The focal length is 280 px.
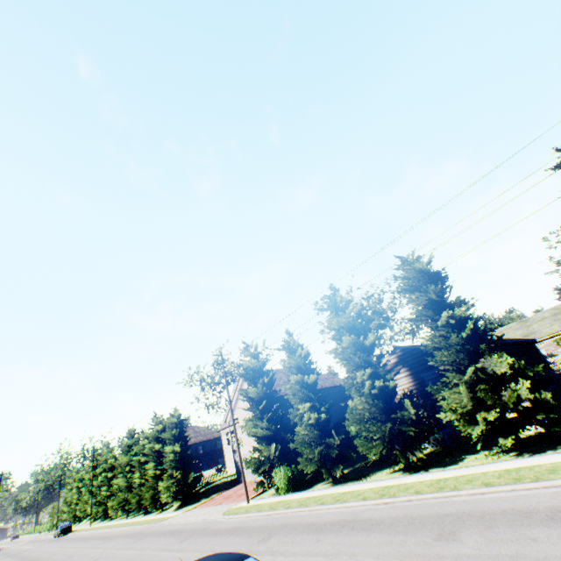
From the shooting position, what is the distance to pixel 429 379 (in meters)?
18.7

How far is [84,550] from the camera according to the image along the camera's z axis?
24.5 m

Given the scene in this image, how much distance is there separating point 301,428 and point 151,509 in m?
27.6

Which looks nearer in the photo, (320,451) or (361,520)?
(361,520)

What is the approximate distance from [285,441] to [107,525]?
3630 cm

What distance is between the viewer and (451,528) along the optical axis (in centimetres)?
779

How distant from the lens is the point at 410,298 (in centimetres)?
1538

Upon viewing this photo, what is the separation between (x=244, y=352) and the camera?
26.5 metres

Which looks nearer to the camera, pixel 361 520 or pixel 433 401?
pixel 361 520

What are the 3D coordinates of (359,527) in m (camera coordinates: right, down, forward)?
(2.81, 8.74, 9.94)

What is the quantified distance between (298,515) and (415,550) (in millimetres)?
8528

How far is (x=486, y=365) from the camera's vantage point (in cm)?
1299

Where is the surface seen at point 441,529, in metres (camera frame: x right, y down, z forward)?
(4.52, 7.01, 7.88)

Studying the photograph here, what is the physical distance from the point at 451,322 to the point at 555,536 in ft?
29.8

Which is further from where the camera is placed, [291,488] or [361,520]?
[291,488]

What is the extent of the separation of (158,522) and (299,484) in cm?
1661

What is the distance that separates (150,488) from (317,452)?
3084 cm

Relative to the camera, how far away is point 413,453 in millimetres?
14891

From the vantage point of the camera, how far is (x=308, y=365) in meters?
21.2

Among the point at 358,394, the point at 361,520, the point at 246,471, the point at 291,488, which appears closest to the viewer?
the point at 361,520

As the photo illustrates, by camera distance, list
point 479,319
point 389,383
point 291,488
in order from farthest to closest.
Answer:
point 291,488 > point 389,383 > point 479,319

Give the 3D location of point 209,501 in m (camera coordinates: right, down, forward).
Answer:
(-7.17, 22.49, 28.50)

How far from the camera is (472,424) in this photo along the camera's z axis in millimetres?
12977
